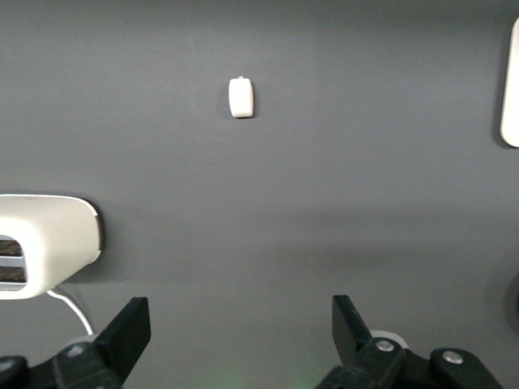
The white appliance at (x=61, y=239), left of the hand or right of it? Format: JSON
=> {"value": "left"}
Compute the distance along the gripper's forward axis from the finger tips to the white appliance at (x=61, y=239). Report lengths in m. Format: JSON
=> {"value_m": 0.317}
